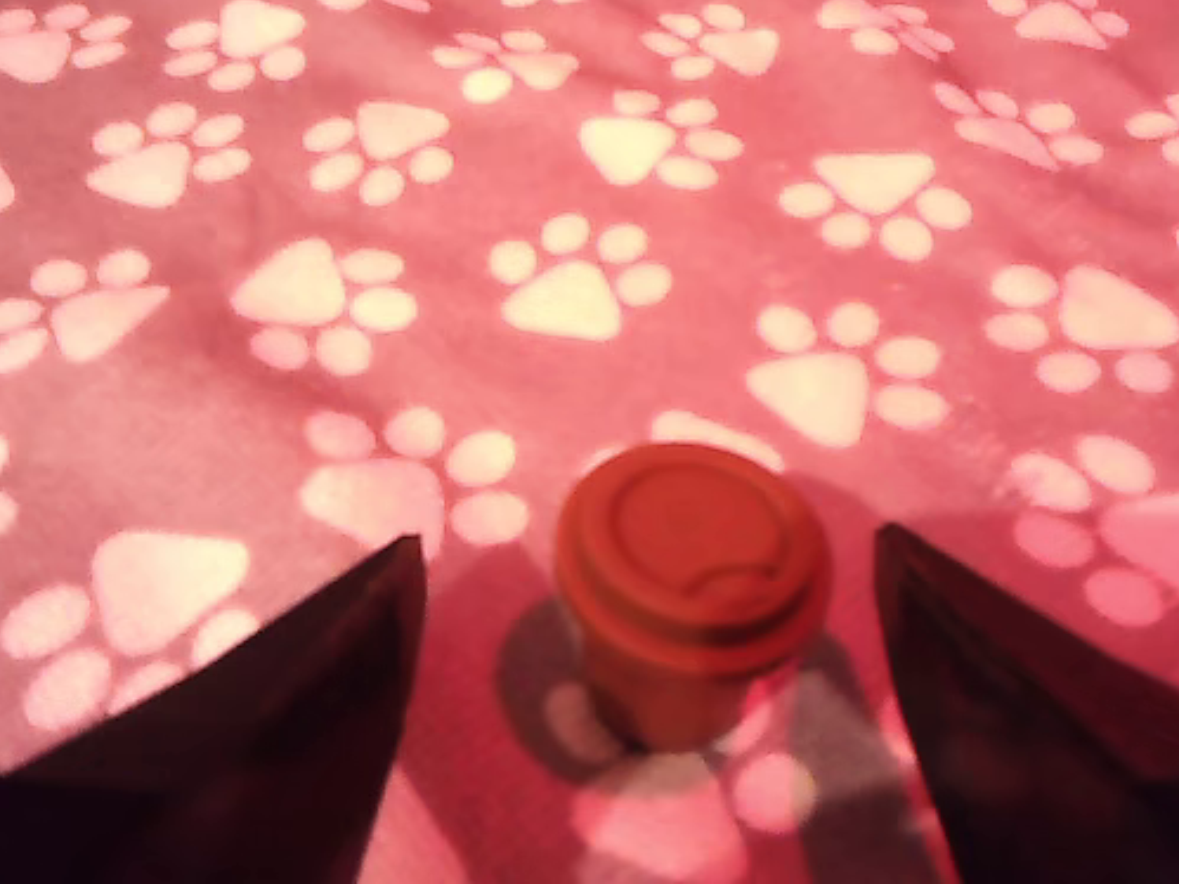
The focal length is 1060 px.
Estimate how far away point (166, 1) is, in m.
0.253
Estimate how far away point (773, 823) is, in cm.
12.5
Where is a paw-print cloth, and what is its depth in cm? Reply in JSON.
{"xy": [861, 121], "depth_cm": 22.5}
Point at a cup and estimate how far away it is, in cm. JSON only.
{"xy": [693, 566], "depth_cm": 11.3}
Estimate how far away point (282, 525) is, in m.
0.151
